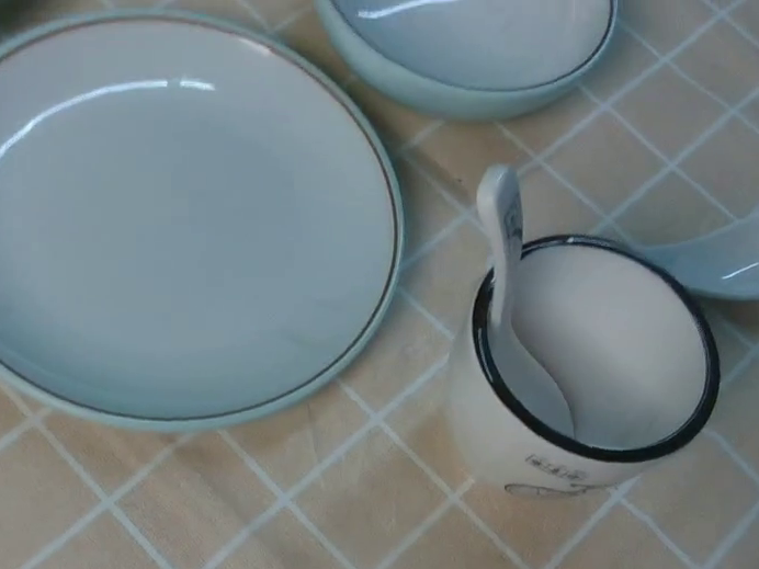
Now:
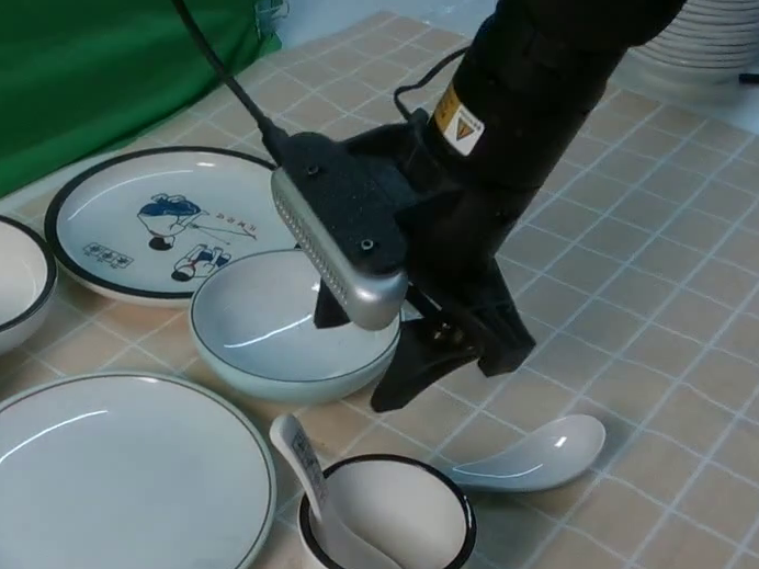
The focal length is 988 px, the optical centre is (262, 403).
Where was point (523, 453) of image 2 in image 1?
[732, 245]
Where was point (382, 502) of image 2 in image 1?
[564, 305]
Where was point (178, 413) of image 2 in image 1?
[273, 103]
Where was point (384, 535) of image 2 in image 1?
[552, 347]
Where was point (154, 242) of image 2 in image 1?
out of view
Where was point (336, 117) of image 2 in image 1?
out of view
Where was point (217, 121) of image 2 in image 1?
out of view
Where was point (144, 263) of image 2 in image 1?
out of view
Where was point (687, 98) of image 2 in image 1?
out of view
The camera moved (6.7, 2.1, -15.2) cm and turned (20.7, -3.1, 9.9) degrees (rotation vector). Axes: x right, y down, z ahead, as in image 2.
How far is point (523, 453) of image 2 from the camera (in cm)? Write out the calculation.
Match in image 1: (732, 245)
Lens distortion: small
Without the rotation = (732, 245) rotated by (-20.7, 3.1, -9.9) degrees = (792, 519)
Disparity in x = 792 - 523 = 269 px
Pixels from centre = 792 - 262 = 530 px
Depth = (focal length × move right - pixels from centre × move ahead) / disparity = (988 × 6.7 - 530 × (-15.2)) / 269 = (6619.6 - (-8056)) / 269 = 14675.6 / 269 = 54.6 cm
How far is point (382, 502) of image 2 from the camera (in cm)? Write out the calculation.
Match in image 1: (564, 305)
Lens distortion: small
Without the rotation = (564, 305) rotated by (-20.7, 3.1, -9.9) degrees = (640, 610)
Disparity in x = 640 - 382 = 258 px
Pixels from centre = 640 - 262 = 378 px
Depth = (focal length × move right - pixels from centre × move ahead) / disparity = (988 × 6.7 - 378 × (-15.2)) / 258 = (6619.6 - (-5745.6)) / 258 = 12365.2 / 258 = 47.9 cm
